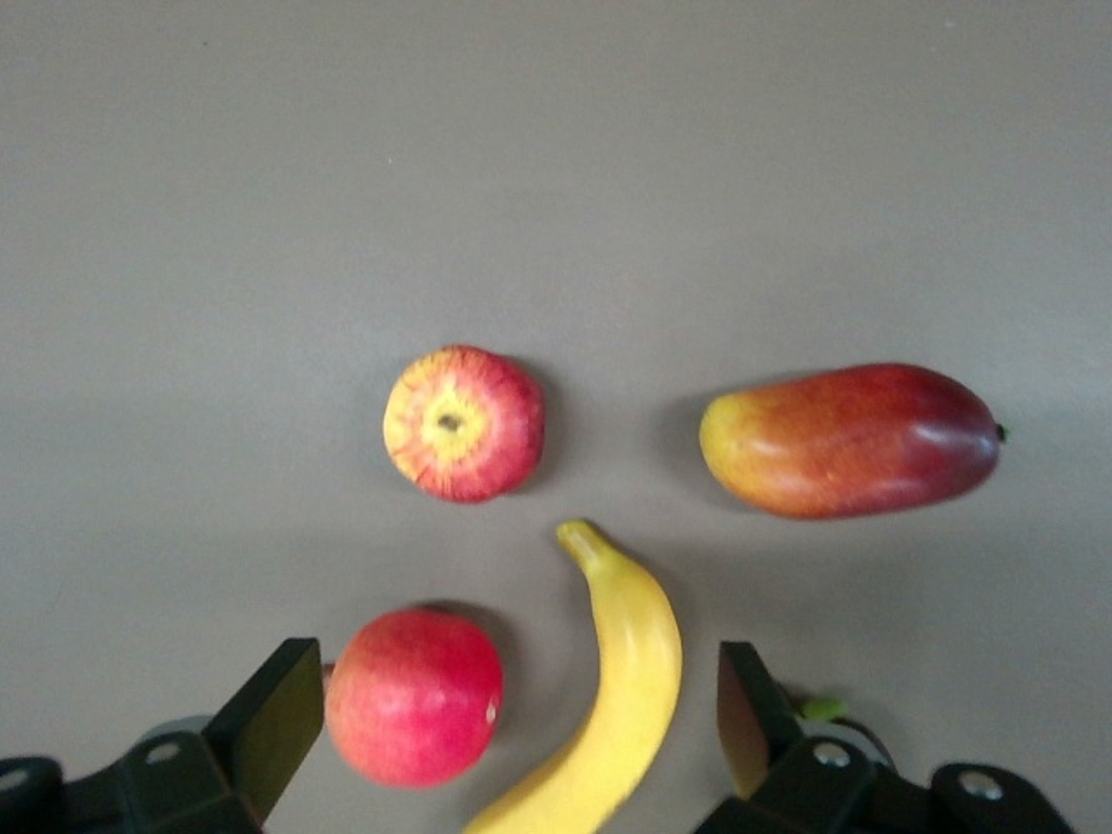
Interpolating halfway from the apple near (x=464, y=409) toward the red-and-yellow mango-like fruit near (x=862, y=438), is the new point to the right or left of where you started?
right
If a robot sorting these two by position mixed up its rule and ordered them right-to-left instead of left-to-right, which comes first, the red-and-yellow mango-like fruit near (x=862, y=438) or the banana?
the red-and-yellow mango-like fruit
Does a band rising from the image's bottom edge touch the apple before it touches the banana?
no
